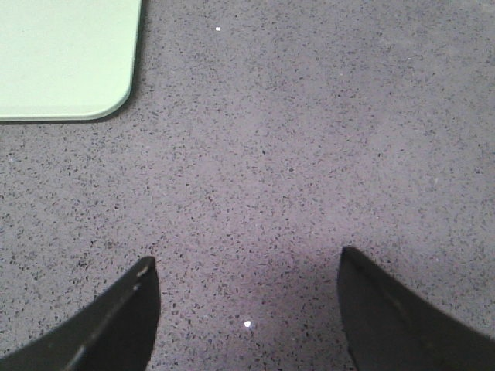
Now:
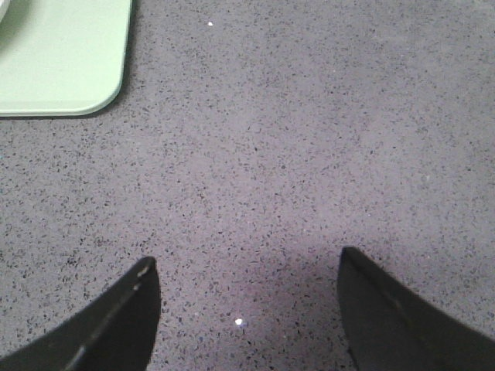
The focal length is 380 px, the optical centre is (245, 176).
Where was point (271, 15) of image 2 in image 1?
[278, 20]
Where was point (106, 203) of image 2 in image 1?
[116, 206]
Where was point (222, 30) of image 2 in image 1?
[229, 35]
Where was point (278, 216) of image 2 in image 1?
[286, 219]
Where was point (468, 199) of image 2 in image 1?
[477, 201]
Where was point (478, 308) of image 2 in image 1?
[487, 311]
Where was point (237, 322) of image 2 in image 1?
[245, 324]
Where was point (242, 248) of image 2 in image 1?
[250, 250]
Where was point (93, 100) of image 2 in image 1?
[103, 105]
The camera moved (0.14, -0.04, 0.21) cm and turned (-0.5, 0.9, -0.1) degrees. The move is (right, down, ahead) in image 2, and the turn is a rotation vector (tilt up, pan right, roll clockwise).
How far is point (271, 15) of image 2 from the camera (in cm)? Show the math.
In image 1: (278, 20)
Lens distortion: small
With the camera's turn undone = (278, 20) rotated by (0.5, -0.9, 0.1) degrees = (272, 16)
Shift in x = 272 − 271 = 1 px, too small to triangulate
Depth by eye ≈ 37.4 cm
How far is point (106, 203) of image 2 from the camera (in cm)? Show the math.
In image 1: (116, 206)
Lens distortion: small
With the camera's turn undone = (116, 206) rotated by (0.5, -0.9, 0.1) degrees = (109, 203)
Shift in x = 109 − 106 = 3 px, too small to triangulate
Depth by eye ≈ 28.5 cm
